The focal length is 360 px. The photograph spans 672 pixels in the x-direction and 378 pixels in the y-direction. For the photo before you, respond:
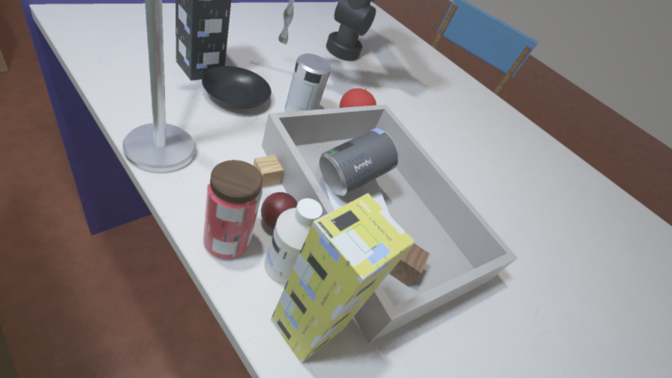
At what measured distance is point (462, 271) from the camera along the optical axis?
0.604 metres

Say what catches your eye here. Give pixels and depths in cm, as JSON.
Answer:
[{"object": "cube", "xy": [410, 265], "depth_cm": 52.4}, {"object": "jar", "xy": [231, 208], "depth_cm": 40.9}, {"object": "can", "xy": [358, 161], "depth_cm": 54.3}, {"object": "bottle", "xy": [289, 238], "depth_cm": 42.9}]

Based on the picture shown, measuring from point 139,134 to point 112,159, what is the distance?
66.2 centimetres

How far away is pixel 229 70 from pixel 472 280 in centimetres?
60.6

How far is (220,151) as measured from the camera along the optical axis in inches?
24.43

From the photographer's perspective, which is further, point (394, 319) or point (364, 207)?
point (394, 319)

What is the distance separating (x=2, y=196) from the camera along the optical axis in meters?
1.284

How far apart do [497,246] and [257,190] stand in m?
0.389

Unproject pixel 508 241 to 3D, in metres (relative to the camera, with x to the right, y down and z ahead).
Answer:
(0.331, 0.101, 0.695)

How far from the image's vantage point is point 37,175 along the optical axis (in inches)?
54.20

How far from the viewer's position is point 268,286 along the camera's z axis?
485 mm

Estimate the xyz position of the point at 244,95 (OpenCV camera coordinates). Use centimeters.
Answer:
(-18.7, -19.0, 73.7)

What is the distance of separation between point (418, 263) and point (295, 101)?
1.265 feet

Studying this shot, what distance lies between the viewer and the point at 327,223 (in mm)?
312

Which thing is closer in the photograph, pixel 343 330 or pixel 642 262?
pixel 343 330

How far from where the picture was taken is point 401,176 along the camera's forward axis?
2.367 feet

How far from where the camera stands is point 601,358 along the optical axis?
0.576m

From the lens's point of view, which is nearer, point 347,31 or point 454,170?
point 454,170
